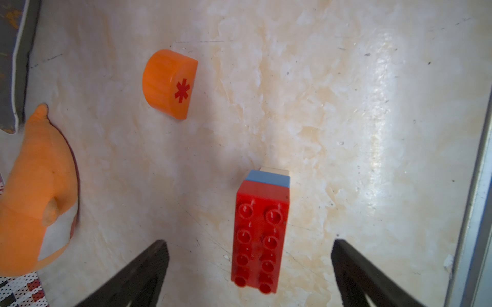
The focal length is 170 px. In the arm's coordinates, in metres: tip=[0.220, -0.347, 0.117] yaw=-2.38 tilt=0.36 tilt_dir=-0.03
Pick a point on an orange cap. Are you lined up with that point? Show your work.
Orange cap: pixel (170, 82)
Where the gripper would land: (251, 241)
Error right in the picture ≈ -0.094 m
Error up in the picture ≈ 0.096 m
Picture right, in the arm's axes = (cos(yaw), sin(yaw)) = (cos(-2.38), sin(-2.38)) = (-0.724, -0.690)
Picture up, in the arm's axes = (-sin(yaw), cos(yaw)) = (0.690, -0.724)
Move = error right × picture right + error up × picture up = -0.094 × (-0.724, -0.690) + 0.096 × (0.690, -0.724) = (0.134, -0.005) m
New position = tip + move = (0.220, -0.347) + (0.134, -0.005) = (0.354, -0.352) m
Length of the move = √(0.134² + (-0.005)²) = 0.134 m
Lined up (within 0.02 m)? 0.134 ≥ 0.02, so no
